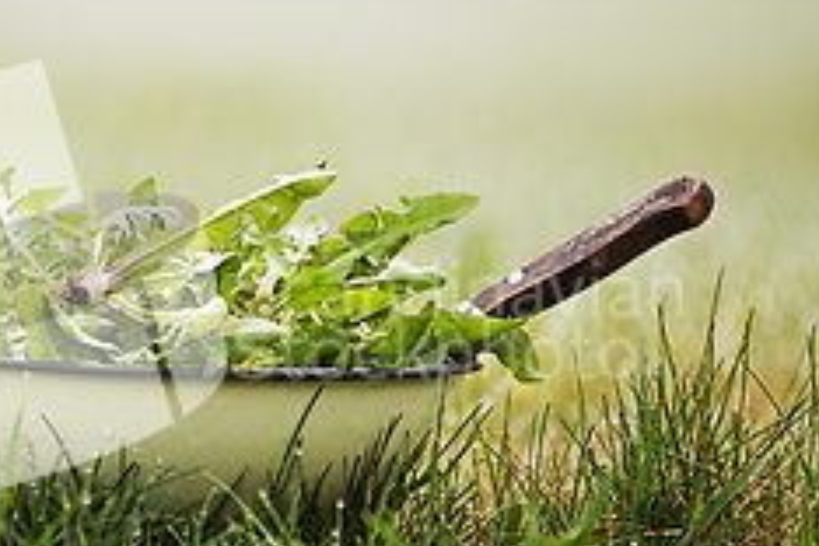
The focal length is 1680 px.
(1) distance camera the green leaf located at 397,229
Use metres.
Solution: 0.684 metres
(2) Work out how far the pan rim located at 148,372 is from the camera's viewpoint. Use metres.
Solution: 0.590 metres
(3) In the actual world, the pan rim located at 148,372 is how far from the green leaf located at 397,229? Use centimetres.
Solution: 14.5 centimetres
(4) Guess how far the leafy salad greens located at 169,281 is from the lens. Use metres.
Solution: 0.645 metres
